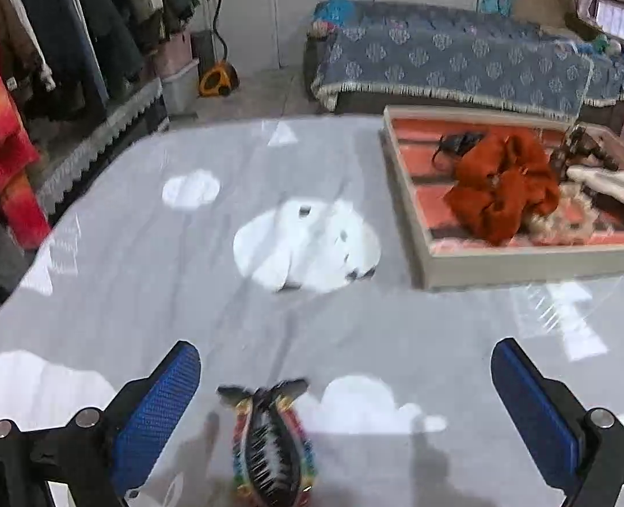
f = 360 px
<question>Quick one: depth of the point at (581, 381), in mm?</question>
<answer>162 mm</answer>
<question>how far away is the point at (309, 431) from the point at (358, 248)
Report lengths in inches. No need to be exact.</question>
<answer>5 in</answer>
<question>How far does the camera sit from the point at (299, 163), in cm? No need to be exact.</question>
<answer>35 cm</answer>
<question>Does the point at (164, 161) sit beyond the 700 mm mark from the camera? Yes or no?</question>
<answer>No</answer>
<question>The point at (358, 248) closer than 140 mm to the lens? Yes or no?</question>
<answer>No</answer>
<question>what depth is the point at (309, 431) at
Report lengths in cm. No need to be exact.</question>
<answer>17 cm</answer>
